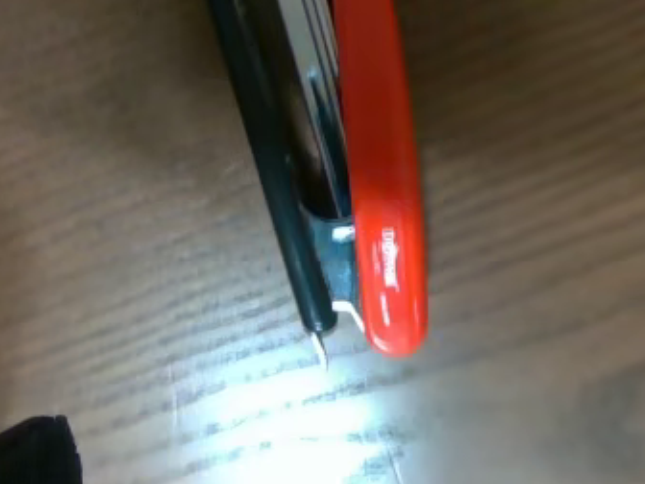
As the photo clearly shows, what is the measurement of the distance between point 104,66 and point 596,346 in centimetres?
15.0

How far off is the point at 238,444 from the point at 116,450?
0.113ft

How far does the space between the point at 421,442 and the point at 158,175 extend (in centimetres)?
10.4

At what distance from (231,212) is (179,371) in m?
0.047

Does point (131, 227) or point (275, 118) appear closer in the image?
point (275, 118)

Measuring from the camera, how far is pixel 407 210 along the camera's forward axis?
139 millimetres

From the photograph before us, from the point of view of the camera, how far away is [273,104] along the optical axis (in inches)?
5.79

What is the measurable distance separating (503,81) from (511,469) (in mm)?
111

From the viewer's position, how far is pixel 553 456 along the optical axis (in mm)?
178

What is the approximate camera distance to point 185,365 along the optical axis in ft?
0.574

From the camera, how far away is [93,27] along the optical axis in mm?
157

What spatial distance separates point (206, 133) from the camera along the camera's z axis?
161mm

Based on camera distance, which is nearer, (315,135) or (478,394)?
(315,135)

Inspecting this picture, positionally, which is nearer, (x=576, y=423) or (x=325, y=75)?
(x=325, y=75)

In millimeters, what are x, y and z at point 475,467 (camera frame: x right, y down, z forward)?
(45, 66, 179)

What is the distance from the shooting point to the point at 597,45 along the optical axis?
0.502 feet

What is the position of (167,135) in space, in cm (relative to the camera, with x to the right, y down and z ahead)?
(-3.9, -2.7, 16.2)

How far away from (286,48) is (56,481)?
0.107m

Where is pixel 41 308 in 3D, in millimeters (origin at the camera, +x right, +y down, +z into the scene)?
(-74, 18, 172)

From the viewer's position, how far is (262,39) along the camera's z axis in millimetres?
155

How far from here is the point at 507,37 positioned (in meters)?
0.153
